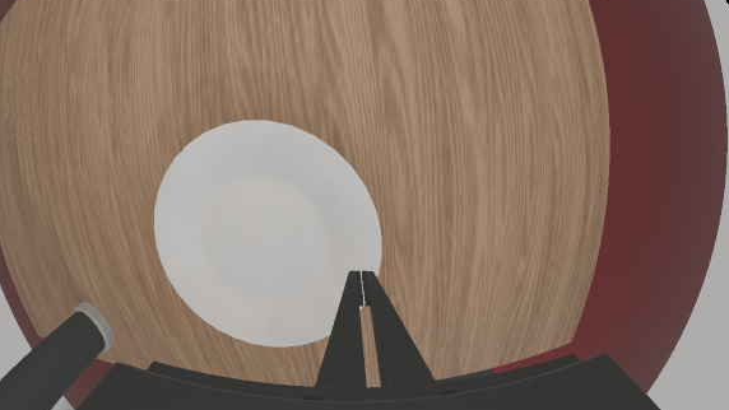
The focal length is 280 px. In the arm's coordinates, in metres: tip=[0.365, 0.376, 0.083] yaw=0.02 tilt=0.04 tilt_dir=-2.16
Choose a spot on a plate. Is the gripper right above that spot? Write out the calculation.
Plate: pixel (264, 231)
Spot straight below the gripper: (357, 229)
Error right in the image ~ -0.085 m
Error up in the image ~ -0.007 m
Image right, in the arm's axes = (cos(yaw), sin(yaw)) = (cos(0.02), sin(0.02)) = (1.000, 0.020)
Image up, in the arm's axes = (-sin(yaw), cos(yaw)) = (-0.020, 1.000)
Move = error right * image right + error up * image up = -0.085 * (1.000, 0.020) + (-0.007) * (-0.020, 1.000) = (-0.085, -0.009) m
Goal = tip + move = (0.365, 0.376) + (-0.085, -0.009) = (0.280, 0.367) m
Distance to move = sqrt((-0.085)**2 + (-0.009)**2) = 0.085 m
Lined up (within 0.02 m)? 0.085 >= 0.02, so no
